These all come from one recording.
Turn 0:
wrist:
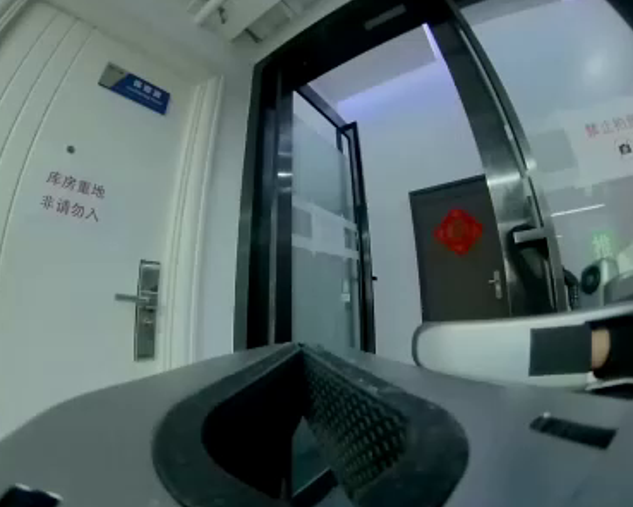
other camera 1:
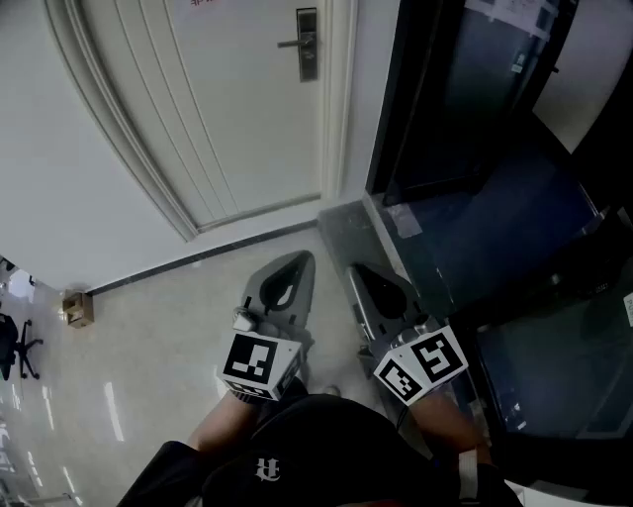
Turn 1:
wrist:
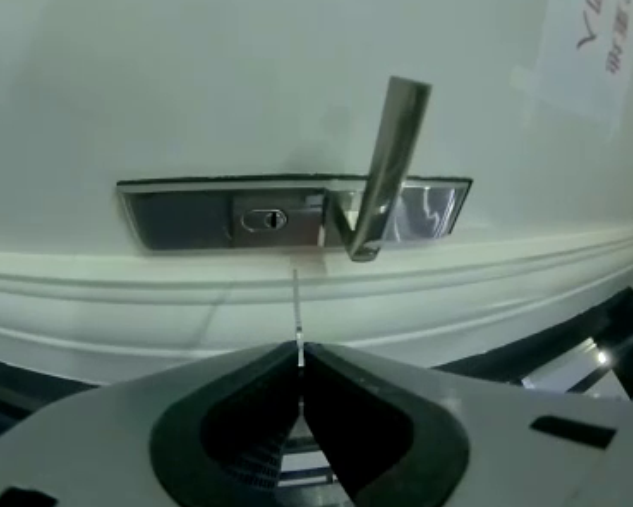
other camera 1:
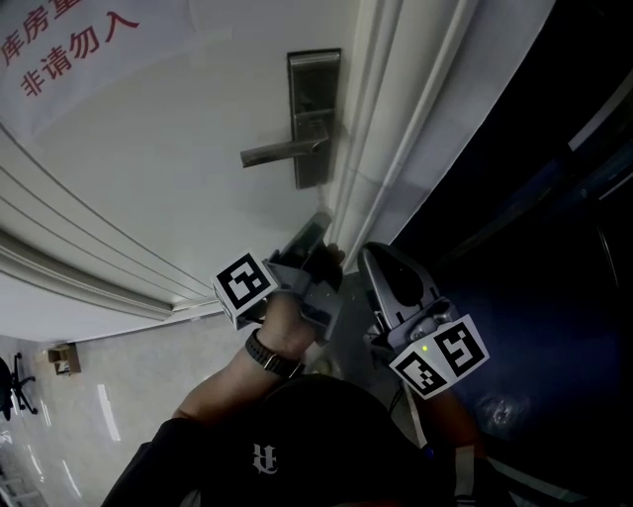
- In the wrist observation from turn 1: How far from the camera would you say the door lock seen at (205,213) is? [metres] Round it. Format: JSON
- {"answer_m": 0.20}
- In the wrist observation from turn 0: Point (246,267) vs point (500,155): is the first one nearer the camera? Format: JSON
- {"answer": false}
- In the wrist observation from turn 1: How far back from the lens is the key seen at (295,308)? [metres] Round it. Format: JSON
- {"answer_m": 0.25}
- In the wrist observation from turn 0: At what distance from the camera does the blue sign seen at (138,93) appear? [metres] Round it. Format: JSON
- {"answer_m": 0.75}
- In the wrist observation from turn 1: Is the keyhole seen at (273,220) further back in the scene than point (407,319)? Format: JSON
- {"answer": false}
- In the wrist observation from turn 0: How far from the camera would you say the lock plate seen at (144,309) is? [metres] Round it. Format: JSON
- {"answer_m": 0.76}
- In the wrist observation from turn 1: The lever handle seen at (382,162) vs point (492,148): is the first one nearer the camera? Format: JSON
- {"answer": true}
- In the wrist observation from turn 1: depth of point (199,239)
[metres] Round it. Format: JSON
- {"answer_m": 0.22}
